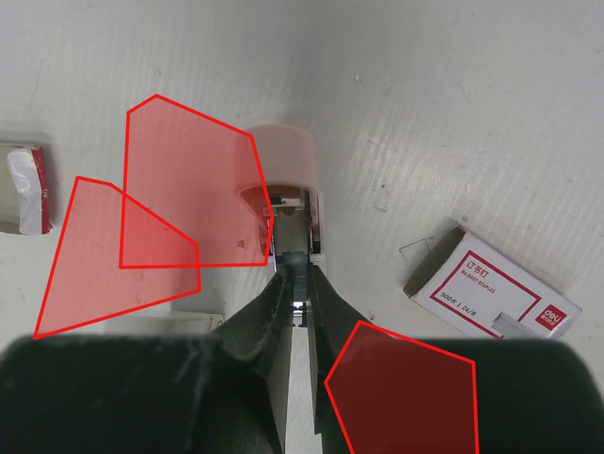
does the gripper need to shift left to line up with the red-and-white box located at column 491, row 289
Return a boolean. false
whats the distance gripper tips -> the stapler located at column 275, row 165 68 millimetres
